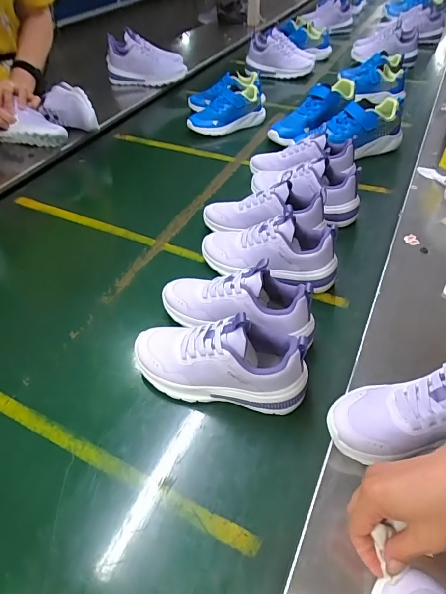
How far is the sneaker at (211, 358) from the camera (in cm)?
46.0
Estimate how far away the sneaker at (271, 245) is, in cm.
59.8
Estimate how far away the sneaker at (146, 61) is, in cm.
114.5
